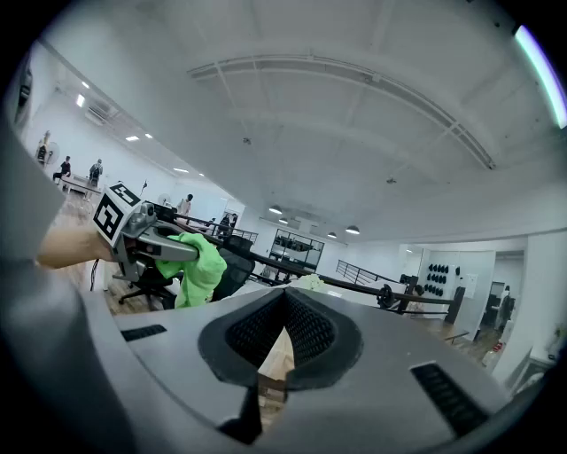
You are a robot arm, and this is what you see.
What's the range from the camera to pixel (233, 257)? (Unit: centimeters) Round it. 131 centimeters
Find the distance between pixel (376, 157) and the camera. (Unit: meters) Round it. 2.60 meters
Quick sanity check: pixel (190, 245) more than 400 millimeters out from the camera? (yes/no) no
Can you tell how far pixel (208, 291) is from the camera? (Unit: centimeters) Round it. 24 centimeters
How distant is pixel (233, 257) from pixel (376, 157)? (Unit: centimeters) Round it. 352 centimeters
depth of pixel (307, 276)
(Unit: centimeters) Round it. 89 centimeters
